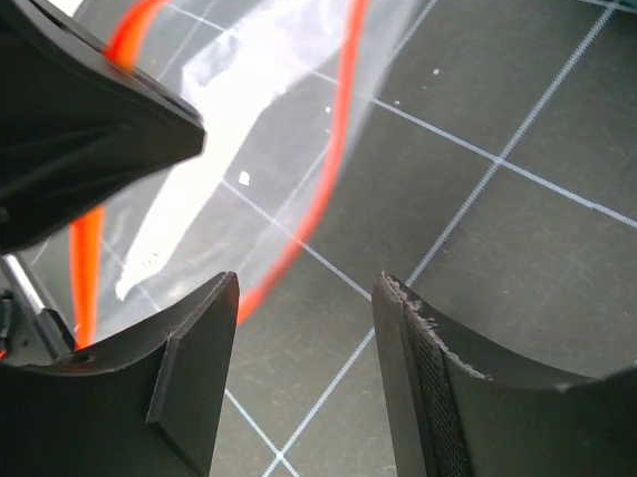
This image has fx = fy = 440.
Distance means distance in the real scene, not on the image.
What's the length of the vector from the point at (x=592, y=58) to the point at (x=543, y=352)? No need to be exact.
~6 inches.
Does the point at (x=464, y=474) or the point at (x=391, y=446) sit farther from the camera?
The point at (x=391, y=446).
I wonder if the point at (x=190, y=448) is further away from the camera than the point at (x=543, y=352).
No.
